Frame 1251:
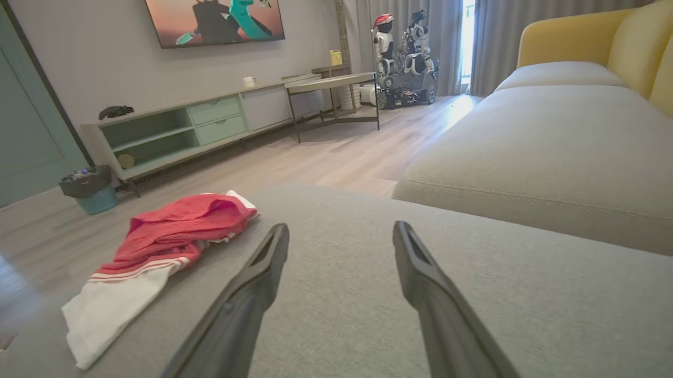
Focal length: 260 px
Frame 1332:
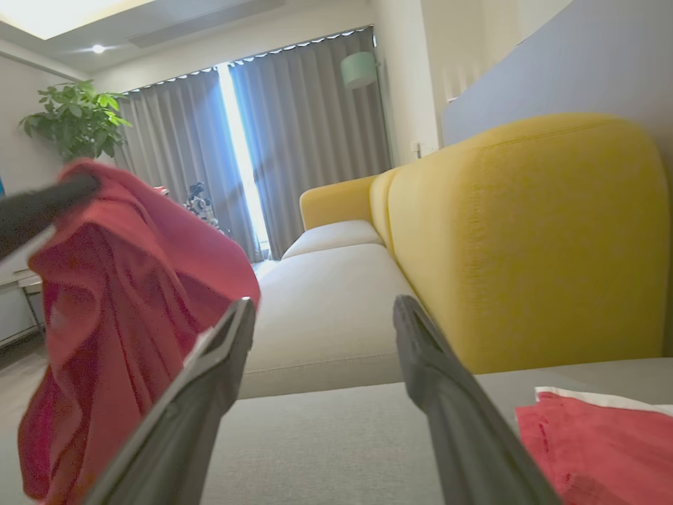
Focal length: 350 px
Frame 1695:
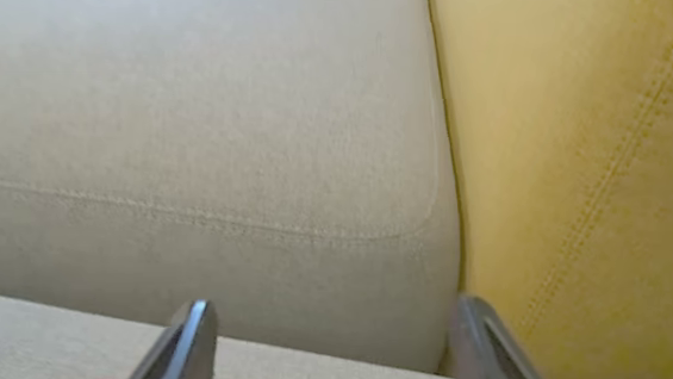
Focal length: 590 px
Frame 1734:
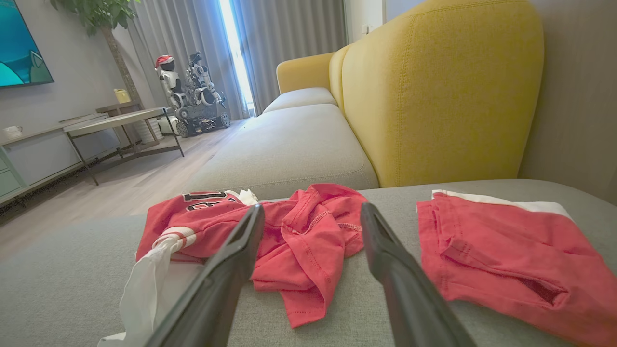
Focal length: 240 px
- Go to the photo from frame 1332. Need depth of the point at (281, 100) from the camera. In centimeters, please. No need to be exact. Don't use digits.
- Three hundred sixty-five centimetres
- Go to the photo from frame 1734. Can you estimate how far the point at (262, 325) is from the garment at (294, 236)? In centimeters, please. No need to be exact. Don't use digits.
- Nine centimetres
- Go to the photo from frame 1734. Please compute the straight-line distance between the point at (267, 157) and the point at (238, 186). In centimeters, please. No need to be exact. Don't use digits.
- Thirteen centimetres
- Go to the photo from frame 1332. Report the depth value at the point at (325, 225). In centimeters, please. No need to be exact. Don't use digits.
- Two hundred ninety-eight centimetres
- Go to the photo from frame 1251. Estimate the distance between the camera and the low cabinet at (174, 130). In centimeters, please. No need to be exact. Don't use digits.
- One hundred eighty centimetres
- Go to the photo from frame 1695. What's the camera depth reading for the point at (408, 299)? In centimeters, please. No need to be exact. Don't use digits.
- Forty-three centimetres
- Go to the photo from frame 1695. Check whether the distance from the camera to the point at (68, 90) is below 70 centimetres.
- Yep
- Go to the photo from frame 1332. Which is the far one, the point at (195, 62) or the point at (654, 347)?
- The point at (195, 62)
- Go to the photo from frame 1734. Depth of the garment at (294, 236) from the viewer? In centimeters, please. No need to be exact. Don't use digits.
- Twenty-seven centimetres
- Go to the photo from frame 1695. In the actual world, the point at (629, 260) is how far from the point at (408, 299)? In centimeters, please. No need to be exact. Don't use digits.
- Fifteen centimetres
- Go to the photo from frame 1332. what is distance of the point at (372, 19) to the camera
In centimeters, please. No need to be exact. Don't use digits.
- Three hundred forty-five centimetres
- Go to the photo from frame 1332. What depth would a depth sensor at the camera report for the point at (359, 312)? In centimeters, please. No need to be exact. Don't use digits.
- Seventy-five centimetres
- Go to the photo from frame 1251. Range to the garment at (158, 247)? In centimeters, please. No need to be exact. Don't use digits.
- Thirty-two centimetres
